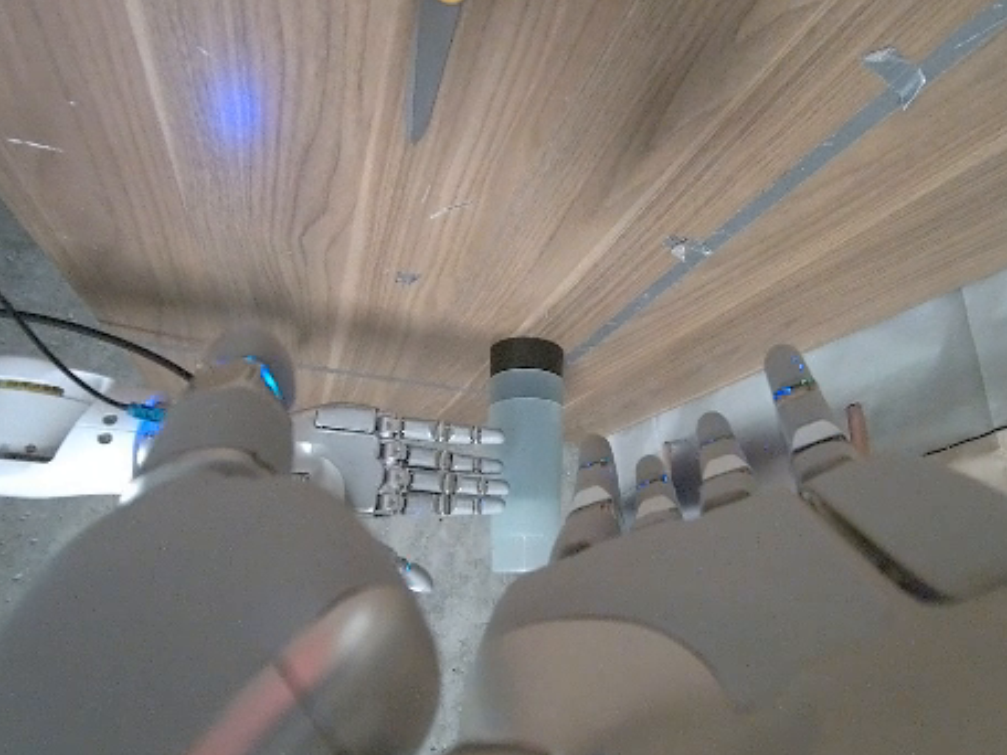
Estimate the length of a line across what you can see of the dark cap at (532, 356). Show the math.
Actual span ~ 8.5 cm
Opposite edges: (491, 356), (564, 356)
Span in pixels = 564 - 491 = 73 px
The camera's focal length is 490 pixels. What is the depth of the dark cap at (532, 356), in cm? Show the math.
Depth = focal length * actual span / span in pixels = 490 * 8.5 / 73 = 57.1 cm
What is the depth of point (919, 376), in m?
0.51
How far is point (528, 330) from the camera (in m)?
0.54
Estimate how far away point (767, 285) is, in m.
0.47
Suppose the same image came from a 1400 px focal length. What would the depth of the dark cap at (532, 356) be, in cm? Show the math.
Depth = focal length * actual span / span in pixels = 1400 * 8.5 / 73 = 163.0 cm
